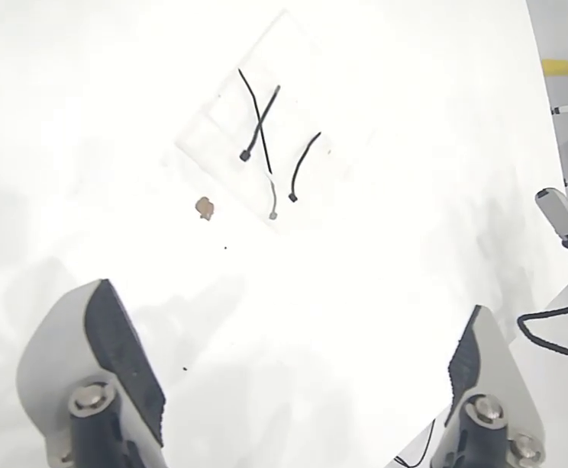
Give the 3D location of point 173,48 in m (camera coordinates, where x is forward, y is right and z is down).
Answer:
(0.237, -0.067, -0.111)

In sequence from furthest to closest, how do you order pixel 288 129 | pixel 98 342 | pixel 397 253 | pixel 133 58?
pixel 397 253, pixel 288 129, pixel 133 58, pixel 98 342

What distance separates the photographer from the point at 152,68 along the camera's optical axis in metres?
0.228

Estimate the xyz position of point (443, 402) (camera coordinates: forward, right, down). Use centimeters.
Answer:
(32.3, 15.2, 15.9)

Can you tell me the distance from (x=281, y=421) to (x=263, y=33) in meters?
0.272

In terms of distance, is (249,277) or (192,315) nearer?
(192,315)

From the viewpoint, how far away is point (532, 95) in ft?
1.668

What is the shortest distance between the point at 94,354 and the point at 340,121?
0.876 feet

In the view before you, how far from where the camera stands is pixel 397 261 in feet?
1.049

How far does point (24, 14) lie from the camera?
19.2 cm

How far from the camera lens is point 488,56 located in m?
0.455

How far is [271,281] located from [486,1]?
46.5 cm

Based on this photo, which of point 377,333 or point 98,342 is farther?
point 377,333

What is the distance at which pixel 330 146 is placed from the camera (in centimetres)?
29.7

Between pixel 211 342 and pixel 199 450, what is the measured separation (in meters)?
0.065

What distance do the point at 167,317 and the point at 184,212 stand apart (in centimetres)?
6.4

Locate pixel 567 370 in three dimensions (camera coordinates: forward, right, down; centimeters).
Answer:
(187.6, 159.6, 75.2)

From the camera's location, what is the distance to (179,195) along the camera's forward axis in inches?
8.81

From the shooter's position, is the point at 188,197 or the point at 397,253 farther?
the point at 397,253

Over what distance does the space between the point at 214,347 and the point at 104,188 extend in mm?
109

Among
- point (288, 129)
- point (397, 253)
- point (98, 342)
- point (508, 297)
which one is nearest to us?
point (98, 342)

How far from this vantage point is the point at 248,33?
0.885 ft

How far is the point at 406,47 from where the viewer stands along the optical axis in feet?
1.203
